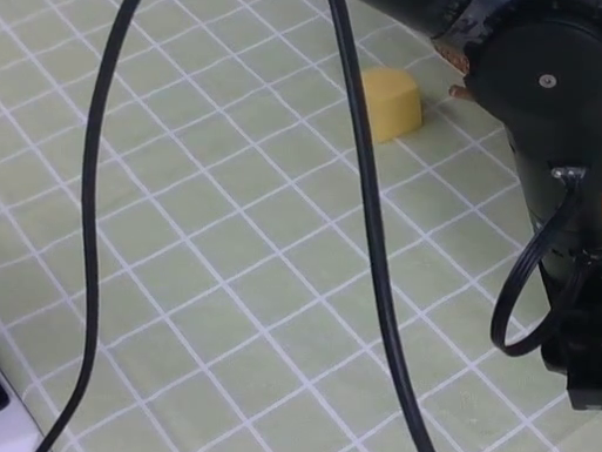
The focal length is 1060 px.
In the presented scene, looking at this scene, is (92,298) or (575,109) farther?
(92,298)

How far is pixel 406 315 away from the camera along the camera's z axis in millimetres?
621

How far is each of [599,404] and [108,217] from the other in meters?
0.373

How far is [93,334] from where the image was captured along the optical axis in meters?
0.613

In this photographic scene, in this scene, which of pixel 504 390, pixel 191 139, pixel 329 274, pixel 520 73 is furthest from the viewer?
pixel 191 139

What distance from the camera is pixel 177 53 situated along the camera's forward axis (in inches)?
32.70

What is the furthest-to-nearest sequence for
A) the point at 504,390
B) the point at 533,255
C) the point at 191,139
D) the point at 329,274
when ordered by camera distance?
the point at 191,139 → the point at 329,274 → the point at 504,390 → the point at 533,255

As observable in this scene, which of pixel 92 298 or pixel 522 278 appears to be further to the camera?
pixel 92 298

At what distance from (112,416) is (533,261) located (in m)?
0.288

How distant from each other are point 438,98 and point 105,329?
283mm

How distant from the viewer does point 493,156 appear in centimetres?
70.7

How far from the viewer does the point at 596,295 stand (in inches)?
17.83

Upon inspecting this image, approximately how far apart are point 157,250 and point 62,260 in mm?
59

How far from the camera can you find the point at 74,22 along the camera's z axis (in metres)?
0.877

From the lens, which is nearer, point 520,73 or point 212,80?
point 520,73

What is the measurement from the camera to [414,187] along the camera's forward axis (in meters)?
0.696

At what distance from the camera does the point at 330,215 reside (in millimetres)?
688

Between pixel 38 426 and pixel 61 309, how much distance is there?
80 millimetres

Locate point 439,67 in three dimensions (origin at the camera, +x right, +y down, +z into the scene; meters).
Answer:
(0.101, -0.117, 0.779)

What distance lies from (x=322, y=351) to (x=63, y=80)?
334mm

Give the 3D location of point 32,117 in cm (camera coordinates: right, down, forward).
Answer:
(-19.0, -7.7, 79.9)

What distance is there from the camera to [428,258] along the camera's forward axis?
65.0 cm

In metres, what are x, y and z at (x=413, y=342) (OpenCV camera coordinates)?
(0.064, 0.067, 0.606)
